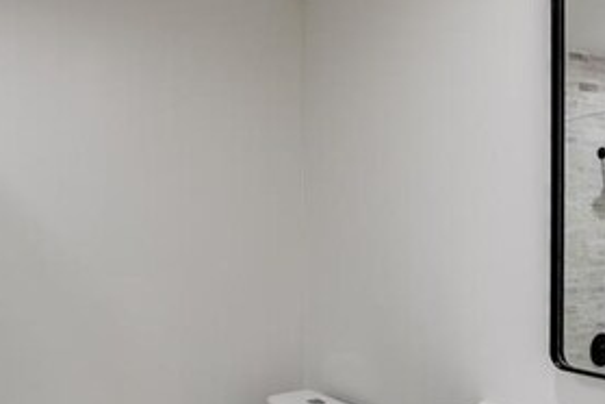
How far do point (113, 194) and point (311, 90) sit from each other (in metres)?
0.93

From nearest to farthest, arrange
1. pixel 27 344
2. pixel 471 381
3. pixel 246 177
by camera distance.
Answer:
pixel 471 381
pixel 27 344
pixel 246 177

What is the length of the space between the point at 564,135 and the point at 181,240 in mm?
1536

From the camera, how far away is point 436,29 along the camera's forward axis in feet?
6.80

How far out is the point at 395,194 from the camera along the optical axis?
7.32ft

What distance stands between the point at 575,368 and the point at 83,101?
191 cm

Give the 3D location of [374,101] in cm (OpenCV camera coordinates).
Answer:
(25, -35, 238)

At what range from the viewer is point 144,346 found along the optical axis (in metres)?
2.50

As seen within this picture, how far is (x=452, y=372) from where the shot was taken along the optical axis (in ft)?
6.29

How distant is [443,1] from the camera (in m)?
2.05

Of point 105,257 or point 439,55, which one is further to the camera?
point 105,257

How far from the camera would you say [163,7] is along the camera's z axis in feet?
8.70

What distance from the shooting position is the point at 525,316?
1.68 m

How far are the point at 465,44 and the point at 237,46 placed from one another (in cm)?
112

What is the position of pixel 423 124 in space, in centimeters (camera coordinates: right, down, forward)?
(38, -24, 211)

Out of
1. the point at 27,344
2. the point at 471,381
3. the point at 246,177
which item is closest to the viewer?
the point at 471,381

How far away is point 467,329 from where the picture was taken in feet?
6.15

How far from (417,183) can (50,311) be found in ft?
4.57

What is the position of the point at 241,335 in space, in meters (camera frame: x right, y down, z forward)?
(-0.25, 0.56, 2.68)

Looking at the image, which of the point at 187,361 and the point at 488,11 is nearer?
the point at 488,11

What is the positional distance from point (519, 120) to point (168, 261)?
57.0 inches

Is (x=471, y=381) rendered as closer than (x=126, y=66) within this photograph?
Yes

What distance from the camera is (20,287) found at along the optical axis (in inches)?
91.7
